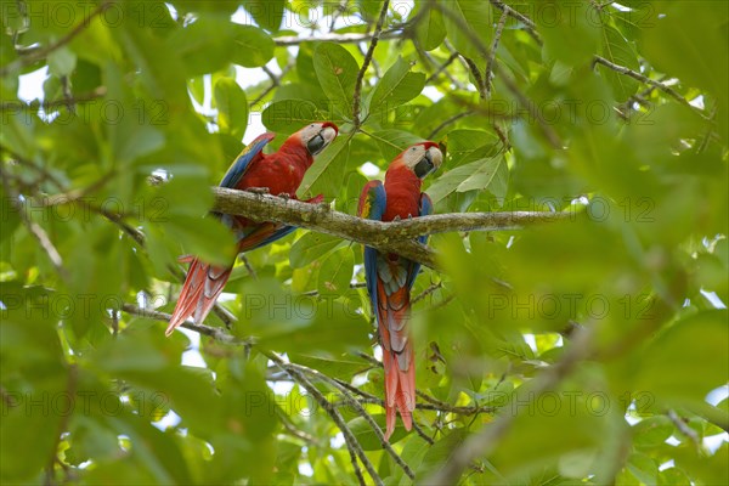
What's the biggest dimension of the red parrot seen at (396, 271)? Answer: 0.80 m.
